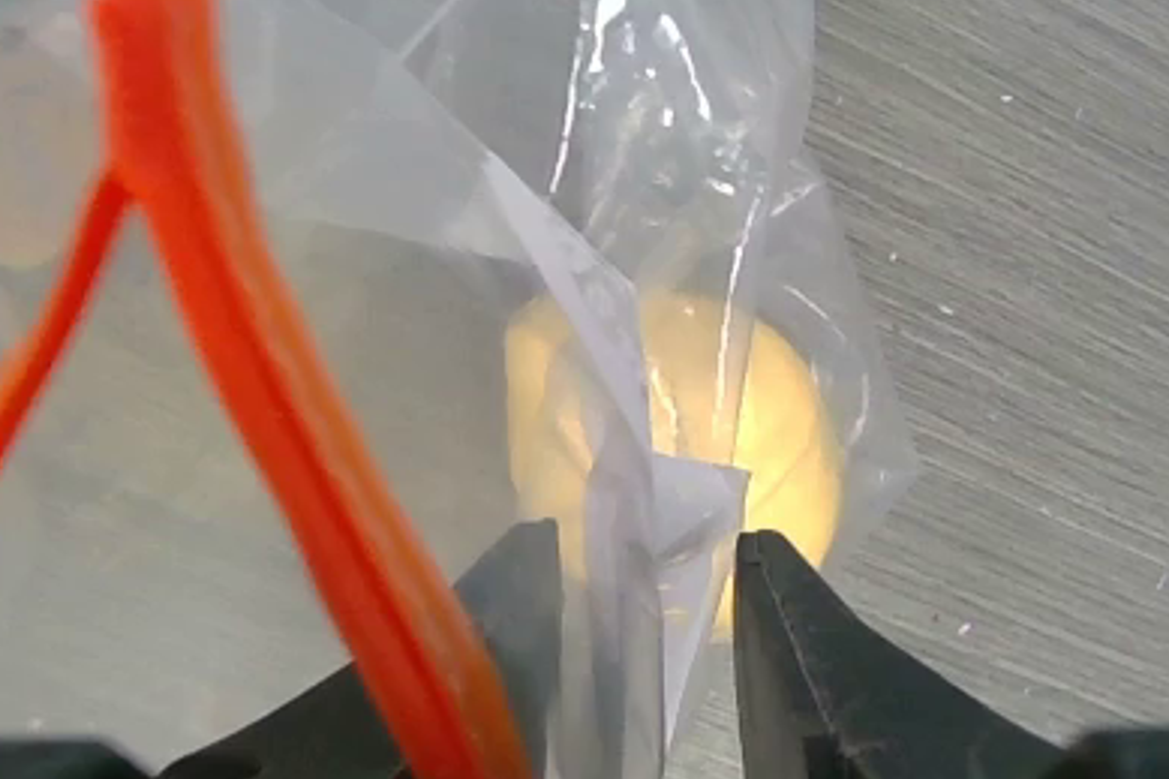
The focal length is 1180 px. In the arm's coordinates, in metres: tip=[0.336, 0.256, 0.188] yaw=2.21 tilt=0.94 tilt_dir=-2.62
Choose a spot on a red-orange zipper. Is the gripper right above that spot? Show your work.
Red-orange zipper: at (419, 711)
Where the gripper would land: (554, 514)
Offset right in the image ≈ -0.025 m
Offset up in the image ≈ -0.007 m
Image right, in the arm's axes = (cos(yaw), sin(yaw)) = (cos(2.21), sin(2.21)) = (-0.597, 0.803)
Image up, in the arm's axes = (-sin(yaw), cos(yaw)) = (-0.803, -0.597)
Move = offset right × image right + offset up × image up = -0.025 × (-0.597, 0.803) + (-0.007) × (-0.803, -0.597) = (0.021, -0.016) m
New position = tip + move = (0.336, 0.256) + (0.021, -0.016) = (0.357, 0.240) m
Distance to move = √(0.021² + (-0.016)²) = 0.026 m
Lined up (within 0.02 m)? 0.026 ≥ 0.02, so no
